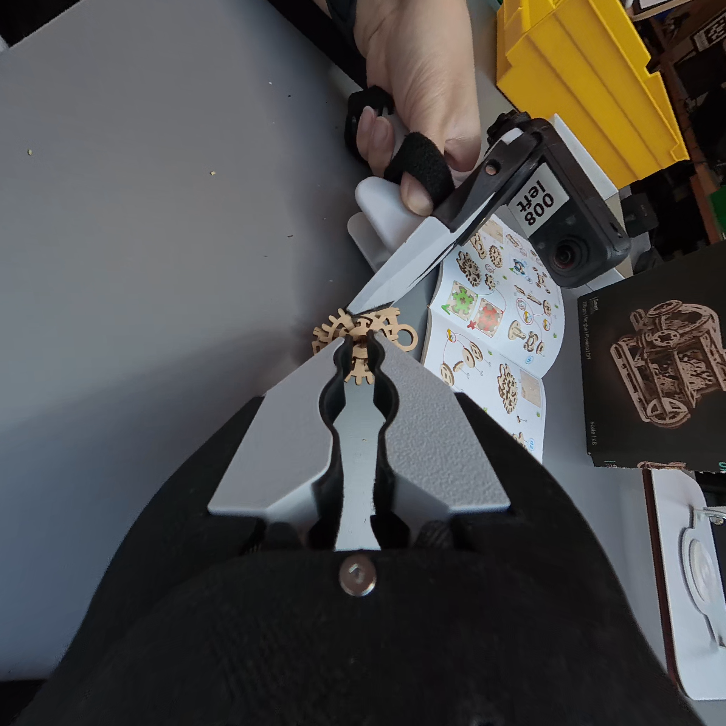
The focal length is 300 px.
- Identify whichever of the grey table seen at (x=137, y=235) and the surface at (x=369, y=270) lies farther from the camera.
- The surface at (x=369, y=270) is the farther one.
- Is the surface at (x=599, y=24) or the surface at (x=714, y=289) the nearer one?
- It looks like the surface at (x=714, y=289) is nearer.
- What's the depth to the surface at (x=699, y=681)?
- Roughly 0.298m from the viewpoint.
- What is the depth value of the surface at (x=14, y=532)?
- Maybe 0.099m.
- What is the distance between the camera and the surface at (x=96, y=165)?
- Somewhere near 0.137m.
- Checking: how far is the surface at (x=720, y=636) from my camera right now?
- Roughly 0.337m from the viewpoint.
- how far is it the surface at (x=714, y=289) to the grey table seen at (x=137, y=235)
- About 0.424m apart.
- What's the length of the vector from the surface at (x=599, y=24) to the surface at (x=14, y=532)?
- Roughly 0.594m.
